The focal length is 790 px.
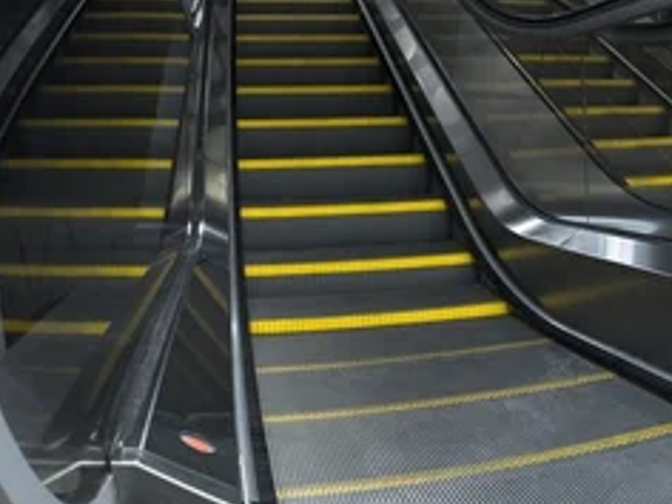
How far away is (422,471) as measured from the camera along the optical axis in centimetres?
199

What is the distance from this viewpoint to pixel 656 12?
2612 millimetres

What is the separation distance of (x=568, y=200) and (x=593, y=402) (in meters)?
1.12

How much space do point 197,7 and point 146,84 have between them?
4.04 ft

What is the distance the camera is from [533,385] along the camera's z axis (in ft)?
8.10

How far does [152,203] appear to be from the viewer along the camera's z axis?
195 centimetres

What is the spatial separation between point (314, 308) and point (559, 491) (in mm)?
1400

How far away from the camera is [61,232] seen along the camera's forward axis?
1.17m

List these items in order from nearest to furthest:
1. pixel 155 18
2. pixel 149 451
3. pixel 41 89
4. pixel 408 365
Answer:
pixel 149 451
pixel 41 89
pixel 155 18
pixel 408 365

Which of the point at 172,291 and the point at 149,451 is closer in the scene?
the point at 149,451

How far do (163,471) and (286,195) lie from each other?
278 centimetres

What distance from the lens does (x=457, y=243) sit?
3.60 metres

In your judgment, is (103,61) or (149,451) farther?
(103,61)

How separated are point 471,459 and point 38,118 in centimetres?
134

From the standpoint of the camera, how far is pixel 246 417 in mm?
2180

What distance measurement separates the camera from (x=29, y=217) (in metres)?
1.03

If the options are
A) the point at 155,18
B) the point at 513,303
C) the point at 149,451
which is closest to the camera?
the point at 149,451

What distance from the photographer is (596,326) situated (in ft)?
8.82

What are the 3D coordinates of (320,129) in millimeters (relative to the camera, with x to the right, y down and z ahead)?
(-64, -625, 3991)

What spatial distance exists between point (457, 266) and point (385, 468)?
60.0 inches

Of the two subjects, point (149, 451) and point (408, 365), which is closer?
point (149, 451)

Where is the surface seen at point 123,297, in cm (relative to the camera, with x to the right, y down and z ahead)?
(-34, 6, 143)

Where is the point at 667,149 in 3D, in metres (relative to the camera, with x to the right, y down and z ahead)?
(1.42, -0.43, 3.19)
